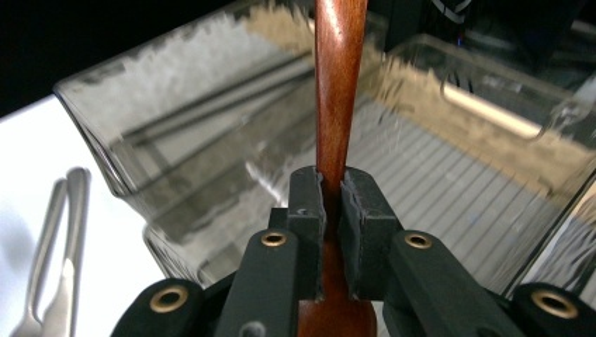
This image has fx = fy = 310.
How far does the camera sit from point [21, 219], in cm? Roughly 27.8 cm.
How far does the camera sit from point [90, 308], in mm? Roughly 223 mm.
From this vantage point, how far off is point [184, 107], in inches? Roughly 13.5 in.
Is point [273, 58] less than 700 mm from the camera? Yes.
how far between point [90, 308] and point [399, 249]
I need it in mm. Roughly 250 mm.
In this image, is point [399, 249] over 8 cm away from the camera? No.
